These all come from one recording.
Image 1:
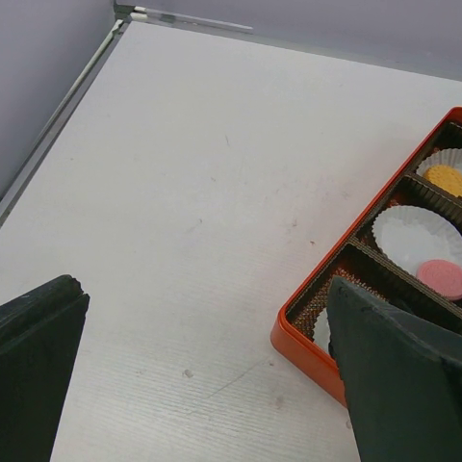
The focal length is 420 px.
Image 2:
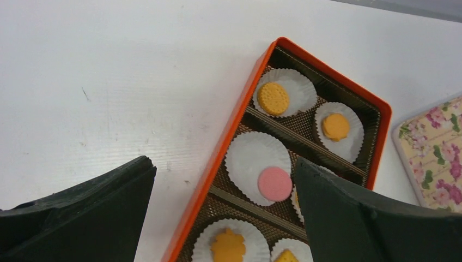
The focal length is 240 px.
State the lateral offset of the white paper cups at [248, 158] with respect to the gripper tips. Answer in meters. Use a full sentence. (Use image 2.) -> The left/right displacement of the white paper cups at [248, 158] relative to the tool tip is 0.028 m to the right.
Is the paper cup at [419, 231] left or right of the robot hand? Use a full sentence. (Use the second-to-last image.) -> Relative to the end effector, the paper cup at [419, 231] falls on the right.
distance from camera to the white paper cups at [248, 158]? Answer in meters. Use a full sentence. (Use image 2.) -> The white paper cups at [248, 158] lie at roughly 0.309 m from the camera.
